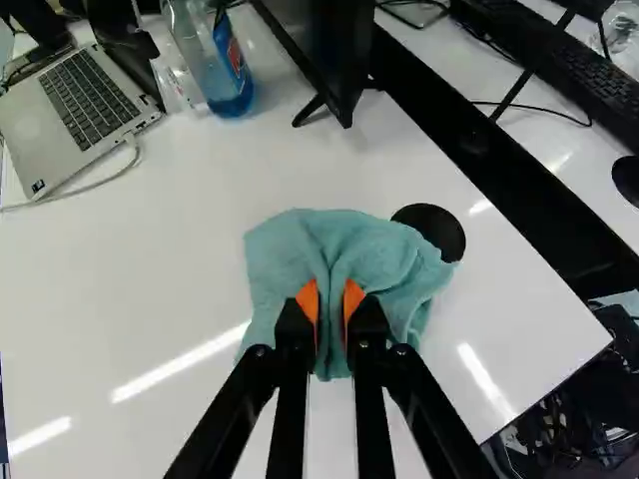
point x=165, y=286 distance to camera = 0.268 m
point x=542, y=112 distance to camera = 0.328 m
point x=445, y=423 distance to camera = 0.089 m
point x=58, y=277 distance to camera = 0.275 m
